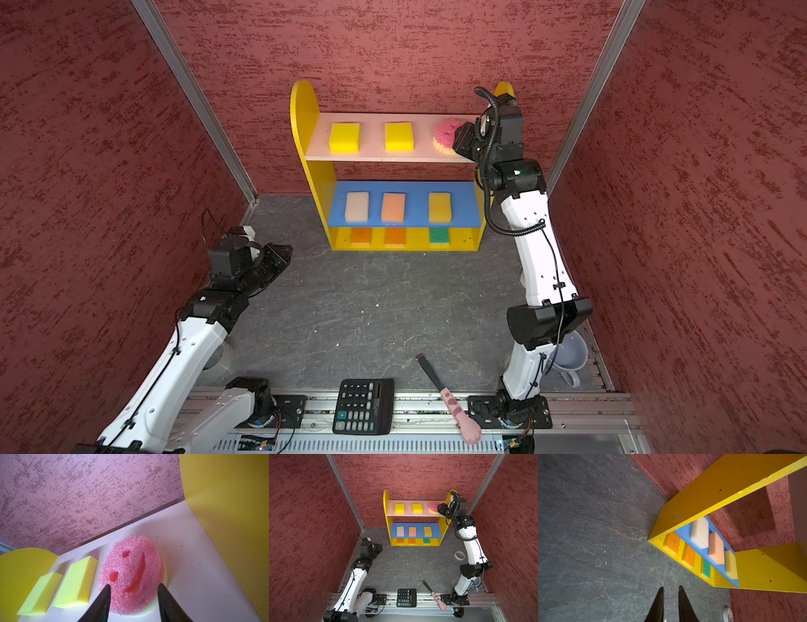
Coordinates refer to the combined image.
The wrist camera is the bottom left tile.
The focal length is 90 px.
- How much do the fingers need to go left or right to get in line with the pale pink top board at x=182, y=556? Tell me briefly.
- Roughly 7.4 centimeters right for the pale pink top board at x=182, y=556.
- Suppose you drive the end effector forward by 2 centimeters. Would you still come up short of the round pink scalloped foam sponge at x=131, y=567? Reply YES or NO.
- YES.
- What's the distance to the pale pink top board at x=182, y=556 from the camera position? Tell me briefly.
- I'd estimate 13.9 centimeters.
